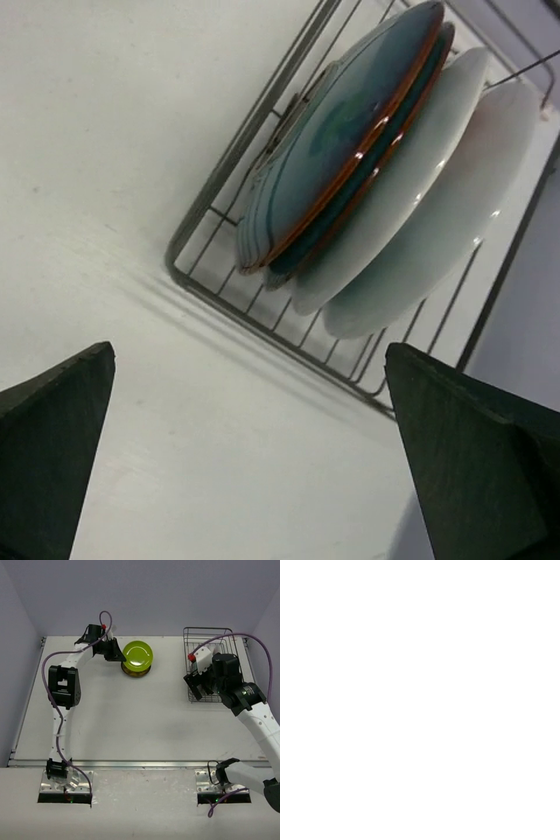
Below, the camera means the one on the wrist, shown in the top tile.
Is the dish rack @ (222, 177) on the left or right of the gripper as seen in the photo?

To center on the dish rack @ (222, 177), the arm must translate left.

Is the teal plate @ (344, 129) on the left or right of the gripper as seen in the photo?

To center on the teal plate @ (344, 129), the arm must translate right.

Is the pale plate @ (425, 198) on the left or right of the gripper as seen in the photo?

To center on the pale plate @ (425, 198), the arm must translate right.

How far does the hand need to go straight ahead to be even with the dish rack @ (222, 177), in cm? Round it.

The approach depth from the fingertips to the dish rack @ (222, 177) is about 26 centimeters.

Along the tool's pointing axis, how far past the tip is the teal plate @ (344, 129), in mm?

Along where the gripper points, the separation between its tips and the teal plate @ (344, 129) is 130 millimeters.

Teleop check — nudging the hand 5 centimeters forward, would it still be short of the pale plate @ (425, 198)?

yes

